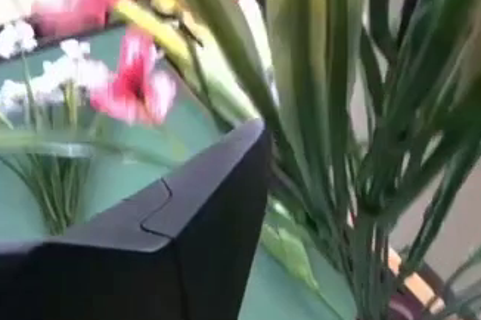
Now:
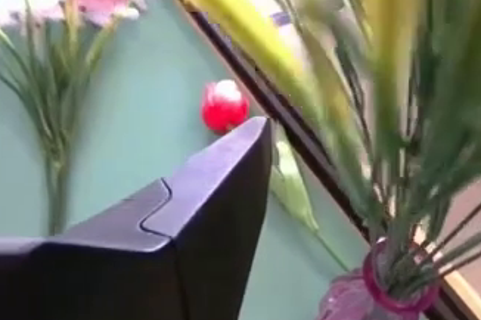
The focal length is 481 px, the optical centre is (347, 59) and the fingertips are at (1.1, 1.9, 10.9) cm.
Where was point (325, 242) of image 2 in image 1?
[324, 299]
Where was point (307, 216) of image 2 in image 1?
[306, 275]
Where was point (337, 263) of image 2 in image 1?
out of view
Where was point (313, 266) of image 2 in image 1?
out of view
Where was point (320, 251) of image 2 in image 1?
[321, 310]
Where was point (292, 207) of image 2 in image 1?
[291, 264]
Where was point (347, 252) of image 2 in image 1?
[345, 310]
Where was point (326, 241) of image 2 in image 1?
[326, 298]
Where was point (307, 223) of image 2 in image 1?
[307, 281]
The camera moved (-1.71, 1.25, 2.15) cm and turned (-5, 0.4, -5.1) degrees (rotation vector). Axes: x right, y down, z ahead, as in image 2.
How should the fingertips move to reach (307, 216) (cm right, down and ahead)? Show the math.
Match in image 1: (306, 275)
Lens distortion: small
With the camera's turn undone = (306, 275) rotated by (5, -0.4, 5.1) degrees = (287, 222)
Shift in x = 287 - 307 = -20 px
Pixels from centre = 287 - 347 = -60 px
Depth = (focal length * move right - pixels from centre * move ahead) / shift = (481 * (-1.71) - (-60) * 2.15) / (-20) = (-822.51 - (-129)) / (-20) = -693.51 / (-20) = 34.7 cm
Right of the camera = (x - centre x) * depth / focal length = (307 - 347) * 34.7 / 481 = -2.9 cm
Down from the camera = (y - centre y) * depth / focal length = (216 - 59) * 34.7 / 481 = 11.3 cm
Offset = (right, down, depth) - fingertips = (-2.9, 11.3, 34.7) - (1.1, 1.9, 10.9) = (-4.0, 9.4, 23.8) cm
Would the fingertips close on that exact spot? no
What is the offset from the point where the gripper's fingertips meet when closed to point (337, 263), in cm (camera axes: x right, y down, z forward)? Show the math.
Match in image 1: out of view, so can't triangulate
Depth ~ 34.3 cm
Right of the camera = (x - centre x) * depth / focal length = (337 - 347) * 34.3 / 481 = -0.7 cm
Down from the camera = (y - centre y) * depth / focal length = (263 - 59) * 34.3 / 481 = 14.5 cm
Offset = (right, down, depth) - fingertips = (-0.7, 14.5, 34.3) - (1.1, 1.9, 10.9) = (-1.8, 12.6, 23.4) cm
Would the fingertips close on that exact spot? no
